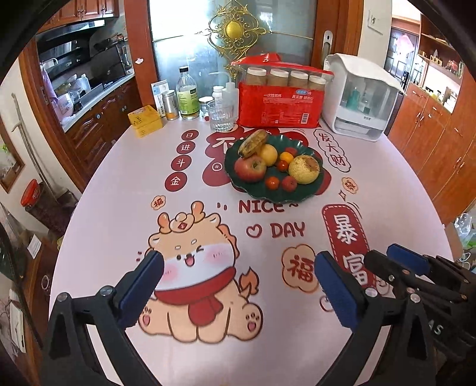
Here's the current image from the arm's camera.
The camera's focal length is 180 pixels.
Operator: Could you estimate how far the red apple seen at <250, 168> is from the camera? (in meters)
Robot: Somewhere near 0.364 meters.
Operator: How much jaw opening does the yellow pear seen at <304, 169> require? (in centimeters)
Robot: Close to 6.6 centimeters.
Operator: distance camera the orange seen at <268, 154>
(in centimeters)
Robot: Looks like 40.3 centimeters.
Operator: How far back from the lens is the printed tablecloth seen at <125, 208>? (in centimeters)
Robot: Close to 36.9 centimeters.
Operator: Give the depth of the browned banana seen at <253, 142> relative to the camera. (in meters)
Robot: Roughly 0.352 meters.
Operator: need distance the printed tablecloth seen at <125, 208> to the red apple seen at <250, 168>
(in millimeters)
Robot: That's roughly 298 millimeters.
